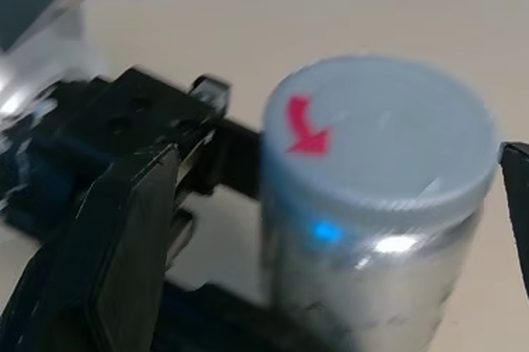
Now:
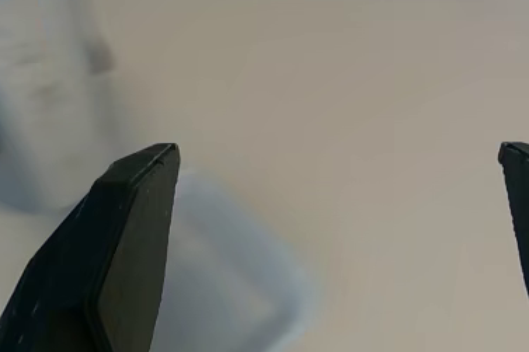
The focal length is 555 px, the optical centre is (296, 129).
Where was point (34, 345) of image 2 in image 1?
on the gripper
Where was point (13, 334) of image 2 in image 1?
on the gripper
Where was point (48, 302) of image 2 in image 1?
on the gripper
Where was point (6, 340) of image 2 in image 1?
on the gripper
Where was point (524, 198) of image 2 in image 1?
on the gripper
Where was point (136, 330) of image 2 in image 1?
on the gripper
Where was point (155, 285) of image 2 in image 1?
on the gripper
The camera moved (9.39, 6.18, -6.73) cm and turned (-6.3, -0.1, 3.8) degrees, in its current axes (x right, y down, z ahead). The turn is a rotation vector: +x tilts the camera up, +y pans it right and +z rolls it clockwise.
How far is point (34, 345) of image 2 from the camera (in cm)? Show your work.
Match in image 1: it moves with the camera, so can't triangulate
Depth ≈ 7.0 cm
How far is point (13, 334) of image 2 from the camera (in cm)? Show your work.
Match in image 1: it moves with the camera, so can't triangulate
Depth ≈ 7.2 cm
